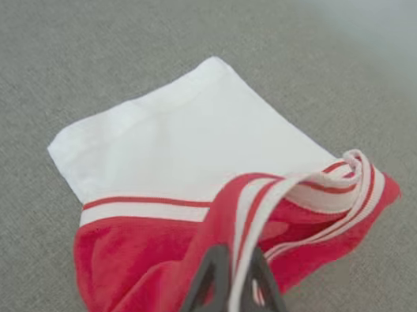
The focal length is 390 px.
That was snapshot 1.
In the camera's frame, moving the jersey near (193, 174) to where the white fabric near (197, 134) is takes 0.0 cm right, 2.5 cm up and 1.1 cm forward.
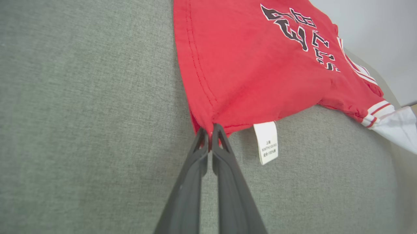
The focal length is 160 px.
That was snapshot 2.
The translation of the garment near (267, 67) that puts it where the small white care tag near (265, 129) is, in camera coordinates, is 1.5 cm left, 6.0 cm down and 3.5 cm back.
